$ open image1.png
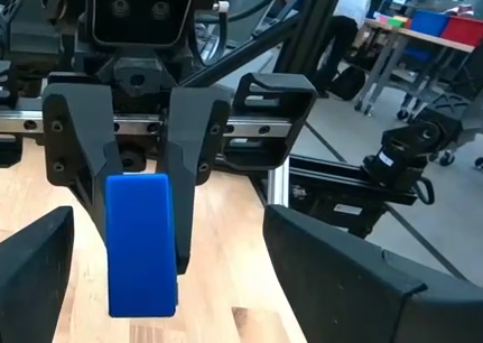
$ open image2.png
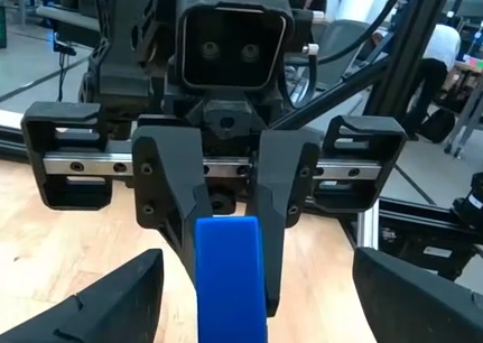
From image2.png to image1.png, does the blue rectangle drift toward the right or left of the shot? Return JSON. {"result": "left"}
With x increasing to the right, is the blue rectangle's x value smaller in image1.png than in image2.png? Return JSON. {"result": "yes"}
